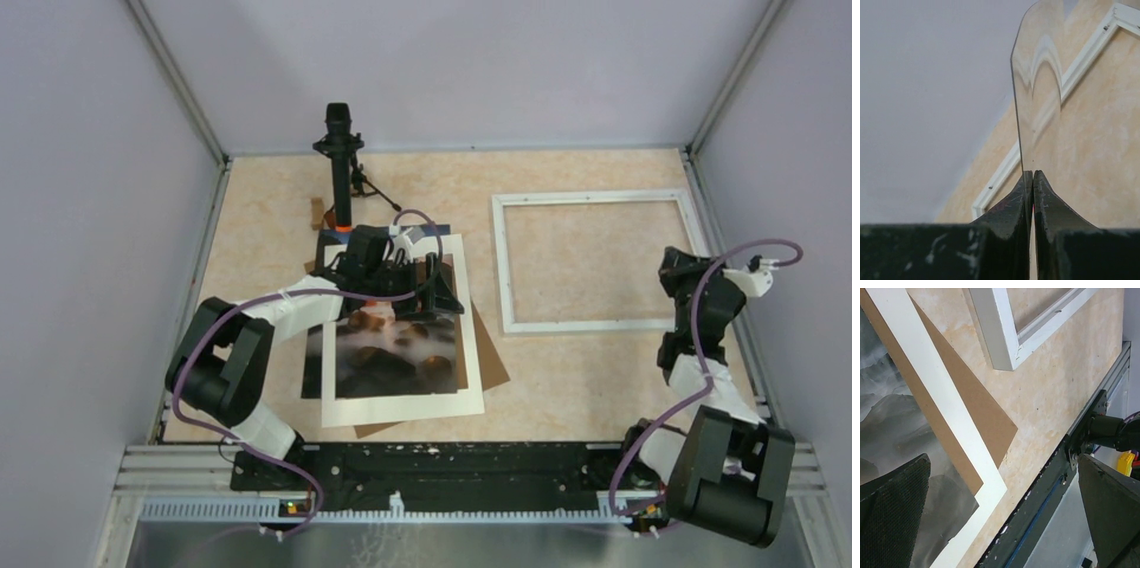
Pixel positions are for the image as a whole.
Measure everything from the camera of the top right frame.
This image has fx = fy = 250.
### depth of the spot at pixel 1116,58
approximately 328 millimetres

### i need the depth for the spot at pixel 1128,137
approximately 275 millimetres

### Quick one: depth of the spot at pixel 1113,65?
approximately 330 millimetres

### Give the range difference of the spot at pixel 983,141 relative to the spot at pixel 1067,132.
approximately 275 millimetres

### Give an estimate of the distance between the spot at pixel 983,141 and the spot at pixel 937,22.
approximately 283 millimetres

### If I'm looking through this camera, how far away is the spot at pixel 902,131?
approximately 612 millimetres

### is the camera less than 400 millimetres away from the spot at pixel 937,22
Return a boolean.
false

